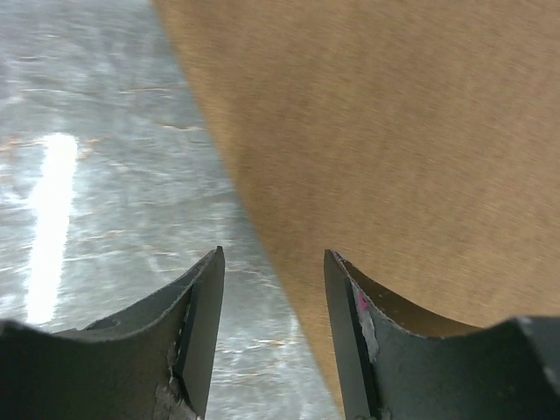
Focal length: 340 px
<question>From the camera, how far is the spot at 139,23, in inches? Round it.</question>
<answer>Close to 6 in.</answer>
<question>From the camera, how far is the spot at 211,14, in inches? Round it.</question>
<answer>Close to 6 in.</answer>
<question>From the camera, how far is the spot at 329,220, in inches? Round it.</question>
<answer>Close to 7 in.</answer>
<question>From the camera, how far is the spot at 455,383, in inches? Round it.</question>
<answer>Close to 2 in.</answer>
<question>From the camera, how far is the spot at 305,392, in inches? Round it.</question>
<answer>Close to 8 in.</answer>
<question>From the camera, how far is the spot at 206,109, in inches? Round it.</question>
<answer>Close to 6 in.</answer>
